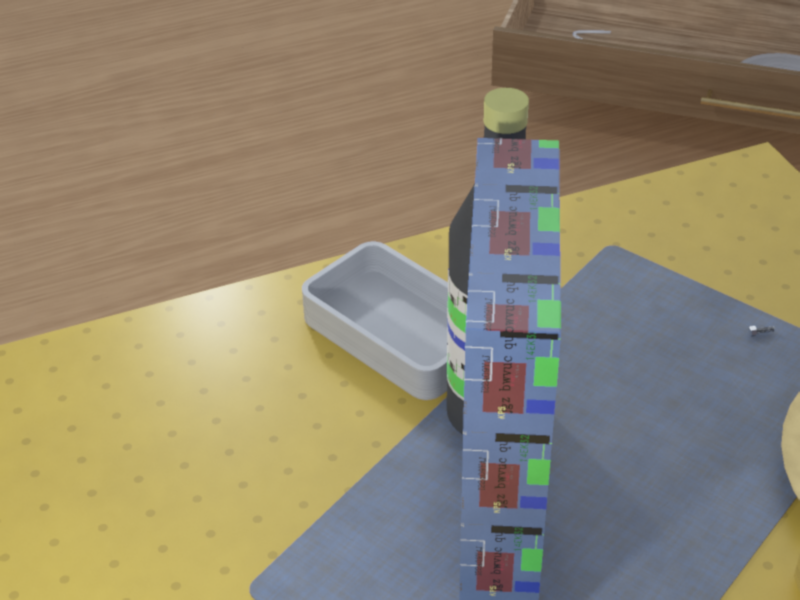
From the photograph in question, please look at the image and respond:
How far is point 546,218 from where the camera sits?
0.872 metres

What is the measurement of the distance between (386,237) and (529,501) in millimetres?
1453

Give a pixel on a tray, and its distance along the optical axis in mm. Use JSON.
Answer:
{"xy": [384, 316], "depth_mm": 1246}

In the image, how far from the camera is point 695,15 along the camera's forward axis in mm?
2523

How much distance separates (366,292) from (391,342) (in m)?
0.069

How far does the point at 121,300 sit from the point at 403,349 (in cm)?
109.4

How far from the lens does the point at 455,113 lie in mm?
2587

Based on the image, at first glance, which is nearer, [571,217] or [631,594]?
[631,594]

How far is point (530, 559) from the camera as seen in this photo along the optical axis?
931 mm

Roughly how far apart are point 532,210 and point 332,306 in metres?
0.409

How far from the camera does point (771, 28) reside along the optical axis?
2.495 metres

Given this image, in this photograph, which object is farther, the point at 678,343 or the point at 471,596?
the point at 678,343

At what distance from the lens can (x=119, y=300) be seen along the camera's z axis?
2217mm

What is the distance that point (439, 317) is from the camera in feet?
4.083

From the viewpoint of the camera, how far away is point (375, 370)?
3.938 feet

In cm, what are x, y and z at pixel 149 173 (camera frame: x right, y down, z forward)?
(-43.3, -21.8, 246.4)

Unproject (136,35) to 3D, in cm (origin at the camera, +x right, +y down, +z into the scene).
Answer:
(-51.8, -52.0, 280.4)

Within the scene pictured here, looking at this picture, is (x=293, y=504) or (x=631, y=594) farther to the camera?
(x=293, y=504)
